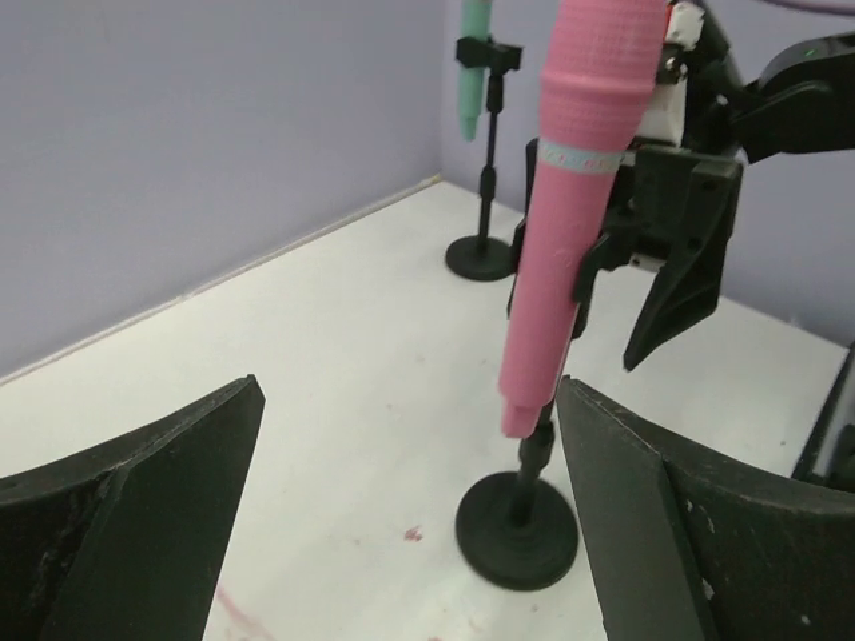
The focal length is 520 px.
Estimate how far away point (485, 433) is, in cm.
55.6
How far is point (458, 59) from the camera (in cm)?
64.4
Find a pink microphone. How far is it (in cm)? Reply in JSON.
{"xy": [597, 79], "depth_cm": 19.5}
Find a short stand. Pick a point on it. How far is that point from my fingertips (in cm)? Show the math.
Where the fingertips would meet: at (408, 392), depth ≈ 14.9 cm
Short stand: at (515, 526), depth ≈ 46.0 cm
Forward = object depth − fingertip depth = 46.0 − 14.9 = 31.1 cm
Right of the fingertips ≈ 8.0 cm
Down from the fingertips ≈ 15.8 cm
Straight-line distance = √(forward² + right² + down²) = √(31.1² + 8.0² + 15.8²) = 35.8 cm
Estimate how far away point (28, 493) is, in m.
0.071
